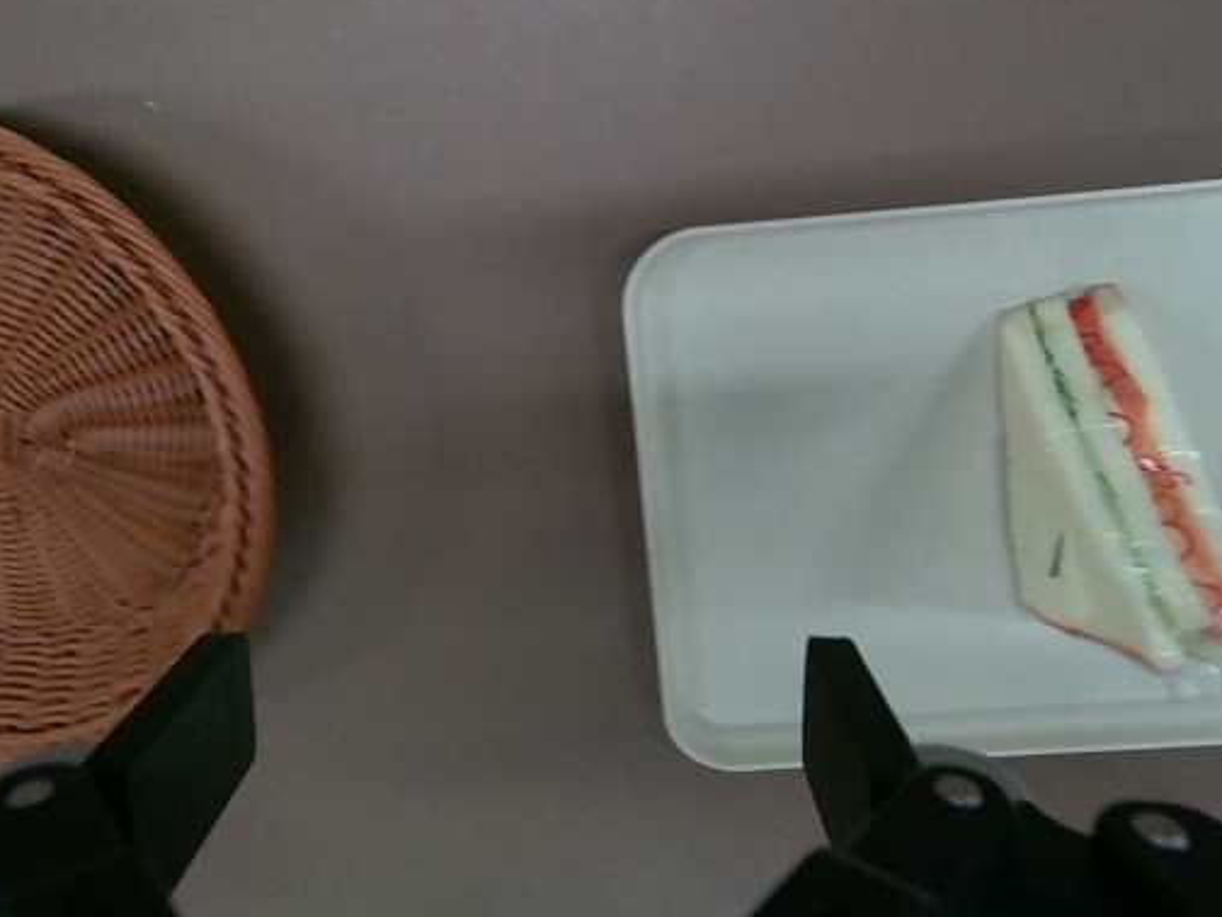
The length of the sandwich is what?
147mm, roughly.
